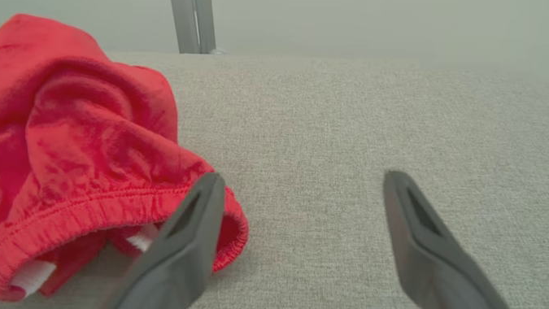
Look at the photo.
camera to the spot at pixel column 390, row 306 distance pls Roughly 20.8 cm from the viewpoint.
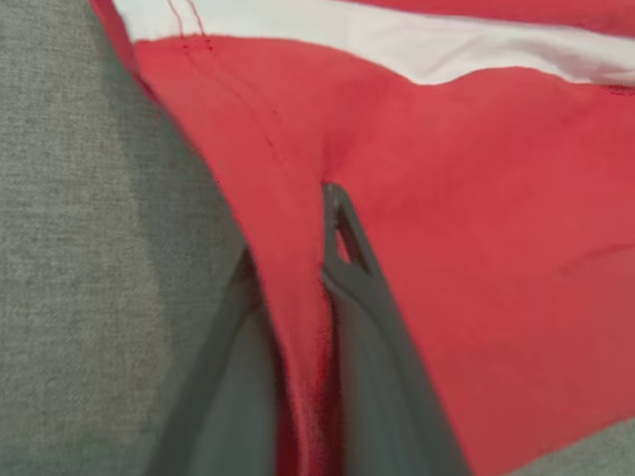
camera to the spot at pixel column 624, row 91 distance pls Roughly 22.1 cm from the viewpoint.
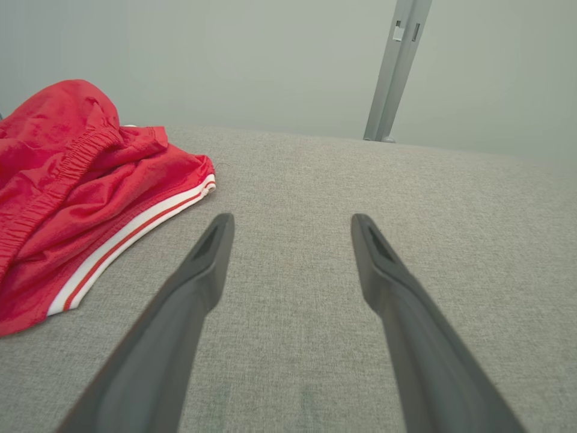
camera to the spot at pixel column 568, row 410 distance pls Roughly 16.4 cm from the viewpoint.
